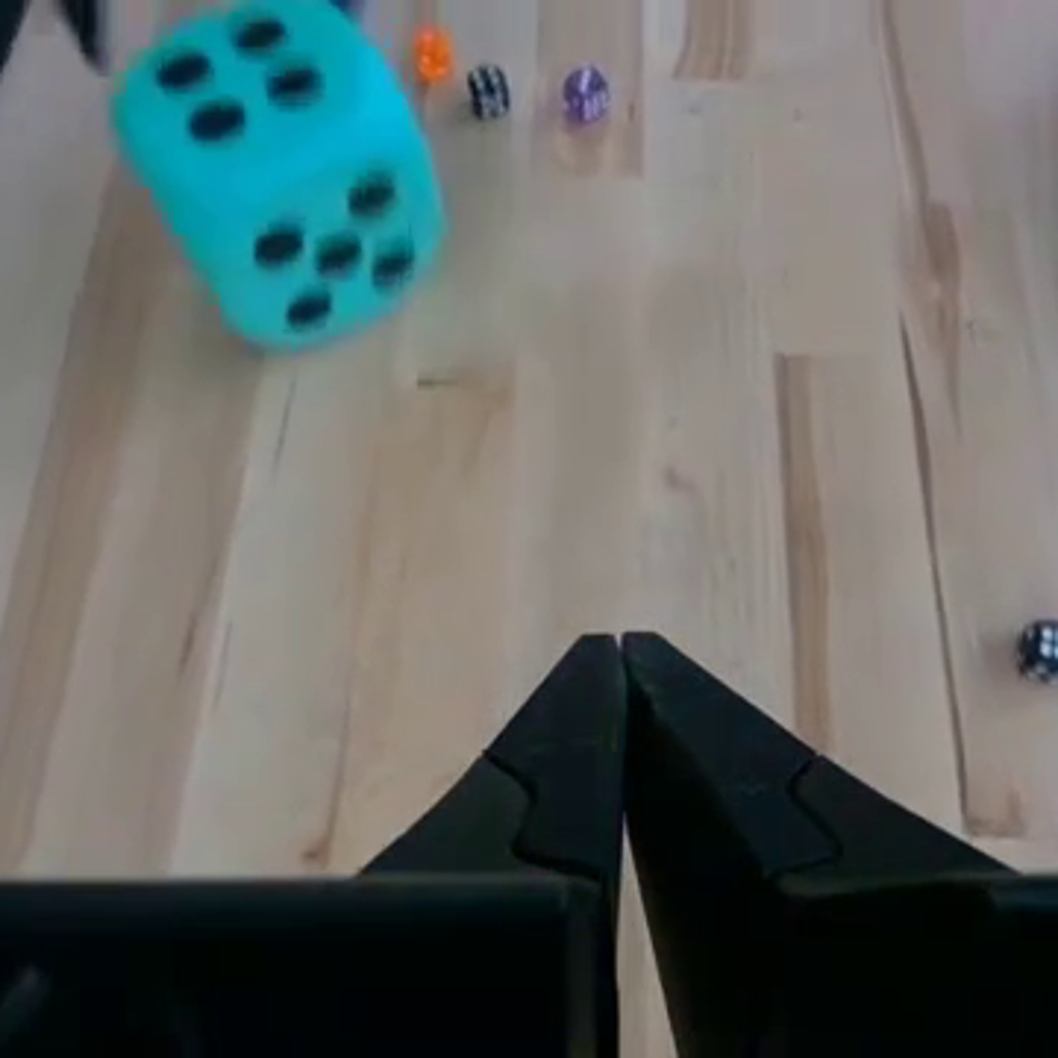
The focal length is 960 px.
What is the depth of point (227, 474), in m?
0.32
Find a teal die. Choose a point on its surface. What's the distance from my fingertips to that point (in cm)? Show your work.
Where the fingertips would meet: pixel (639, 686), depth: about 10.9 cm
Teal die: pixel (271, 142), depth: about 27.5 cm
Ahead = object depth - fingertip depth = 27.5 - 10.9 = 16.6 cm
Right of the fingertips: about -9.0 cm
Down from the fingertips: about -12.8 cm
Straight-line distance = sqrt(ahead^2 + right^2 + down^2) = sqrt(16.6^2 + (-9.0)^2 + (-12.8)^2) = 22.8 cm
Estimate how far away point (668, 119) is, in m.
0.37
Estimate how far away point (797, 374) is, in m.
0.32
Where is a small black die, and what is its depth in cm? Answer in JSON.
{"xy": [1050, 650], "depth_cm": 26.7}
